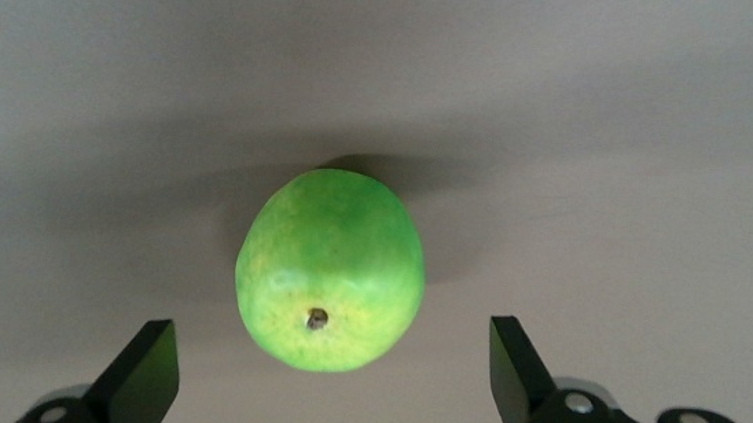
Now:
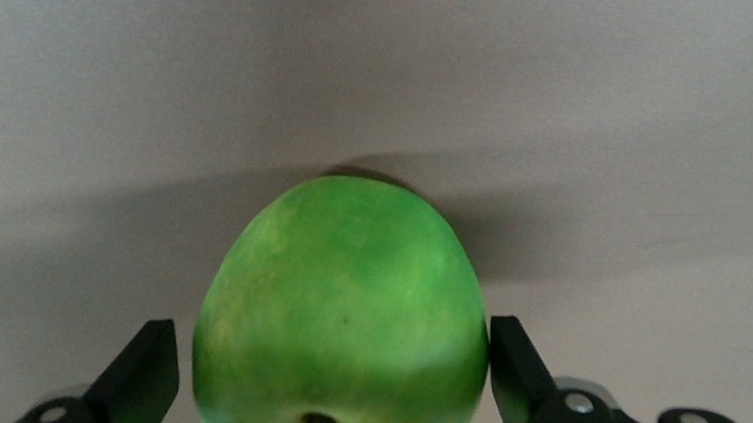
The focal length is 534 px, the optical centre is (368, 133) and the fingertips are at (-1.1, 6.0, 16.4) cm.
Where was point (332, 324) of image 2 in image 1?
[328, 253]
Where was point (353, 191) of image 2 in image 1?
[339, 178]
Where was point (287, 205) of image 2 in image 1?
[297, 186]
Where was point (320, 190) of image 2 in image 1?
[318, 177]
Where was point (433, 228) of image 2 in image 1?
[389, 202]
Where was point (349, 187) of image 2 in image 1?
[336, 176]
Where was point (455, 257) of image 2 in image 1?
[402, 219]
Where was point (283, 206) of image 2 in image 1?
[294, 187]
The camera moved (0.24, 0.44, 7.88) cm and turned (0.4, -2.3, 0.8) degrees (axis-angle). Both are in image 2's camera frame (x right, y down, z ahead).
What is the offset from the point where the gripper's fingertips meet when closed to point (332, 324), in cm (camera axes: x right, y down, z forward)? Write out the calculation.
Same point in image 1: (328, 253)
Lens distortion: small
Without the rotation = (328, 253) rotated by (-0.4, 2.3, -0.8) degrees = (351, 257)
Shift in y = 257 - 324 = -67 px
Pixels from centre = 257 - 133 = 124 px
Depth = (focal length * move down - pixels from centre * move ahead) / shift = (534 * 0.44 - 124 * 7.88) / (-67) = (234.96 - 977.12) / (-67) = -742.16 / (-67) = 11.1 cm
Right of the camera = (x - centre x) * depth / focal length = (332 - 368) * 11.1 / 534 = -0.7 cm
Down from the camera = (y - centre y) * depth / focal length = (324 - 133) * 11.1 / 534 = 4.0 cm
From the fingertips = (right, down, depth) - fingertips = (-0.7, 4.0, 11.1) - (-1.1, 6.0, 16.4) = (0.4, -2.0, -5.3) cm
Between the fingers? no
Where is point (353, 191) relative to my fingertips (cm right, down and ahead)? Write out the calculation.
Same point in image 1: (339, 178)
Lens distortion: small
Without the rotation = (339, 178) rotated by (-0.4, 2.3, -0.8) degrees = (361, 182)
Shift in y = 182 - 191 = -9 px, too small to triangulate
Depth ~ 14.9 cm
Right of the camera = (x - centre x) * depth / focal length = (353 - 368) * 14.9 / 534 = -0.4 cm
Down from the camera = (y - centre y) * depth / focal length = (191 - 133) * 14.9 / 534 = 1.6 cm
From the fingertips = (right, down, depth) - fingertips = (-0.4, 1.6, 14.9) - (-1.1, 6.0, 16.4) = (0.7, -4.4, -1.5) cm
Between the fingers? no
